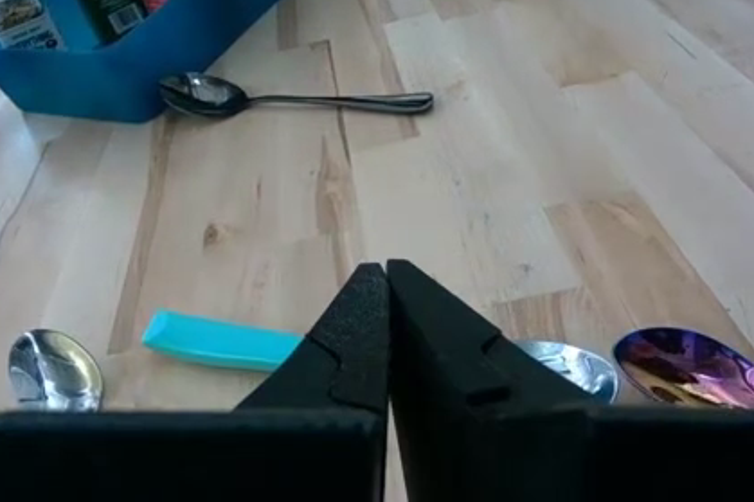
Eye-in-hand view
Query: For a straight-on approach to the teal-handled spoon seen at (218,339), what lateral and vertical repositioning does the gripper need first?
Result: Left: 5.8 cm, down: 9.4 cm
Query: 8.3 cm forward along the gripper axis — would that still leave it short of the teal-handled spoon seen at (218,339)? Yes or no?
Result: Yes
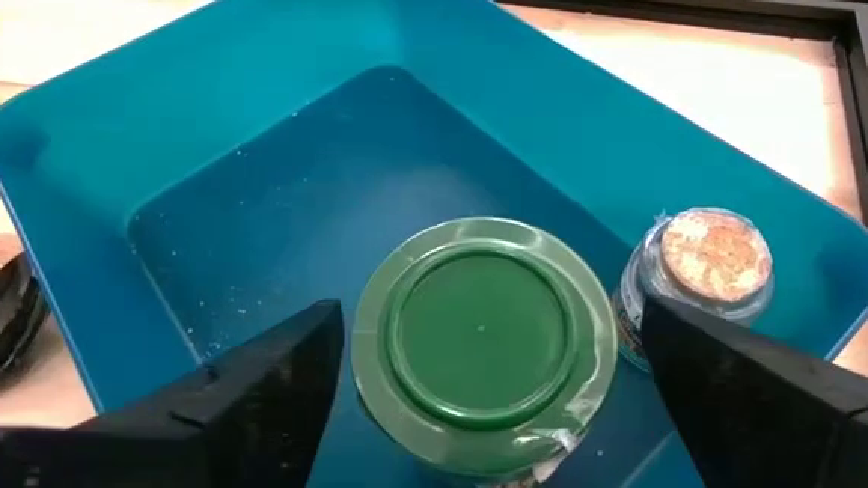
Query: For a straight-on approach to the teal bin seen at (115,109), what lateral and vertical repositioning does the gripper need first?
Result: Left: 16.0 cm, up: 3.6 cm
Query: 5 cm forward along the gripper axis — would that still leave it short of the teal bin seen at (115,109)? Yes or no?
Result: Yes
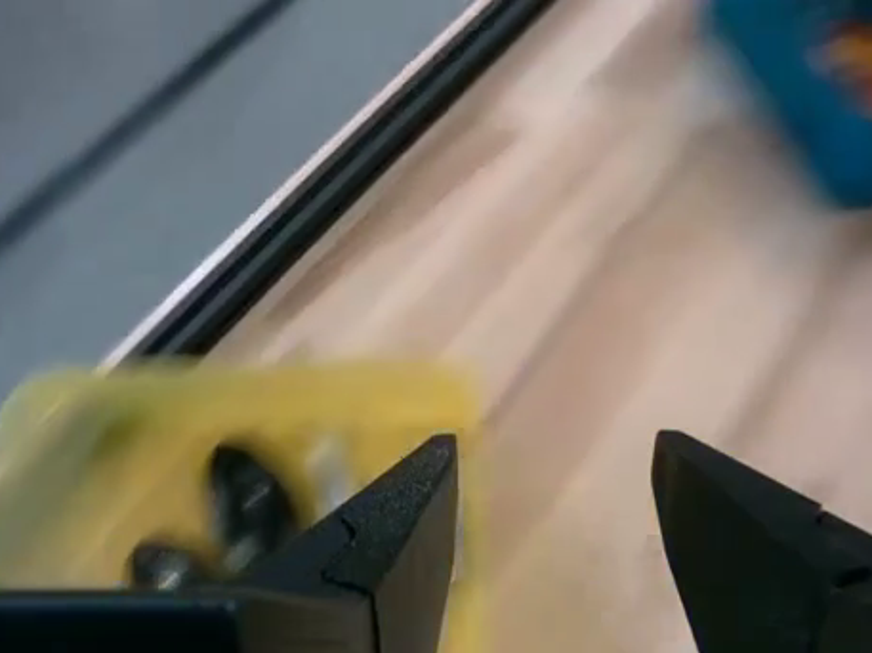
Query: For a straight-on approach to the dark spoons seen at (241,499), what lateral and vertical repositioning does the gripper need first?
Result: Left: 12.3 cm, down: 9.7 cm
Query: 20 cm forward along the gripper axis — would that still leave it short of the dark spoons seen at (241,499)? Yes or no?
Result: No
